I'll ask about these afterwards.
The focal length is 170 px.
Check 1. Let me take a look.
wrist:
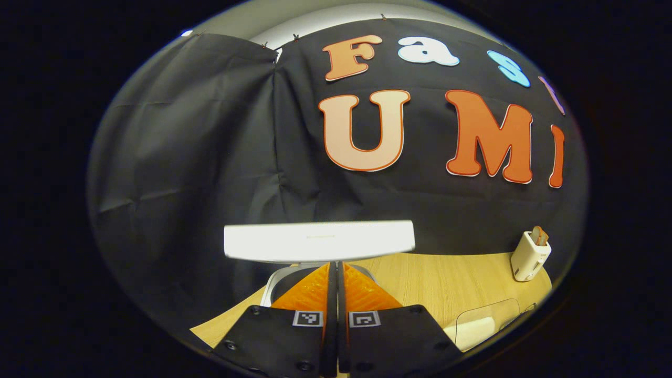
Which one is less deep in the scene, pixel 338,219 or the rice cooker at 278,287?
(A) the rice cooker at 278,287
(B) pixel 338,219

A

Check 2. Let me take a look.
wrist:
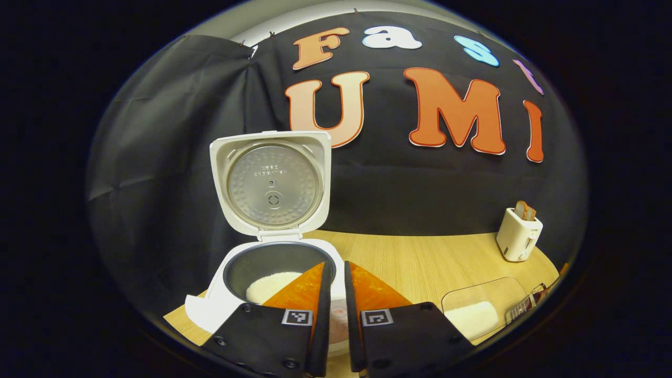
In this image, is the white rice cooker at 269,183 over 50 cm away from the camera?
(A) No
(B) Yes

A

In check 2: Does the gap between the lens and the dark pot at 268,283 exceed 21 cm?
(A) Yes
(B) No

A

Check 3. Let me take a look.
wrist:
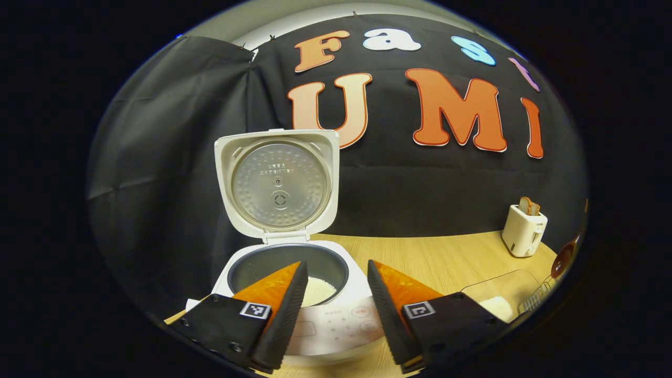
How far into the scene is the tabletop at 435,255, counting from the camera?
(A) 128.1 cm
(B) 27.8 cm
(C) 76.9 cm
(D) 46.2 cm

D

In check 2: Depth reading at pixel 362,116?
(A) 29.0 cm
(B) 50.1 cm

B

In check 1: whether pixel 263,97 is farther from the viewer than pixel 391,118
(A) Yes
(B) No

A

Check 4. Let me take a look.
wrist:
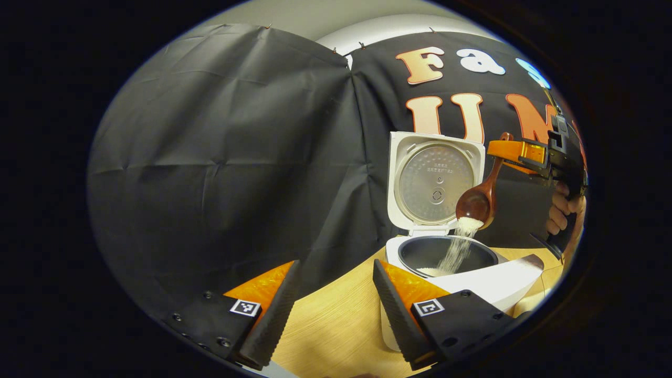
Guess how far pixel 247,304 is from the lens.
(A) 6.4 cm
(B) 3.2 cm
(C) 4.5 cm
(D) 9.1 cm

A

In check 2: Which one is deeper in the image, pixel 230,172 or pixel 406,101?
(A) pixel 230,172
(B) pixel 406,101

B

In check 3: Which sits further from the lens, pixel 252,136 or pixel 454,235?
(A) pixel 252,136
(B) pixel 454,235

B

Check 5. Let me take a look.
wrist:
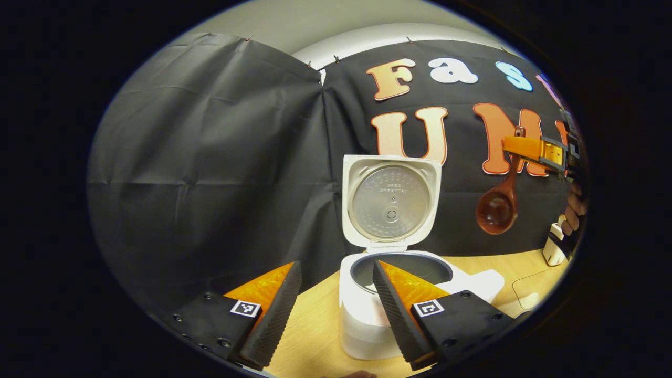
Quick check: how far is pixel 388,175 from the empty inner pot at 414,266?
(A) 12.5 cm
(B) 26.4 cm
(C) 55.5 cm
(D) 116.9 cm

B

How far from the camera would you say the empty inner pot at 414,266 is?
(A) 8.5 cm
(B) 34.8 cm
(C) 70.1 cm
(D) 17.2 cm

B

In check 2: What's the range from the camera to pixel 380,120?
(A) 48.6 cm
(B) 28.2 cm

A

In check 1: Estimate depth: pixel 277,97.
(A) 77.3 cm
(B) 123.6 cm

A

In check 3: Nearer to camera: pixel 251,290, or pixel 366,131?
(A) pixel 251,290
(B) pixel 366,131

A

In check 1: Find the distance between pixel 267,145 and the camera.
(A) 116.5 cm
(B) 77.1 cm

B

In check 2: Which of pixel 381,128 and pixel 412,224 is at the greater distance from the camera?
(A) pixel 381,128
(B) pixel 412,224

B

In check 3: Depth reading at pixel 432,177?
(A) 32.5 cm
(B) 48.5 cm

B

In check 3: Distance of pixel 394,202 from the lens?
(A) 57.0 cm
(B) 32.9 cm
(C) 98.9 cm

A

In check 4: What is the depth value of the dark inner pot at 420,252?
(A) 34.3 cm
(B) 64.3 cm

A

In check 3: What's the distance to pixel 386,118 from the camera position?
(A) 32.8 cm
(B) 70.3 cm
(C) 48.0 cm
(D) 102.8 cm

C

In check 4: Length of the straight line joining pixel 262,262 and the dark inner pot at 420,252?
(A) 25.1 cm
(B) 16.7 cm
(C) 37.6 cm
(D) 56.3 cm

D

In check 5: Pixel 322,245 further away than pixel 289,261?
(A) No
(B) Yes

B

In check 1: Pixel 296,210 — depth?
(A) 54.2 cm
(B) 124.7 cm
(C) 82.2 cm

C

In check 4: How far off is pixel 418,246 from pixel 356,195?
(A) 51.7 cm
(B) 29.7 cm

A

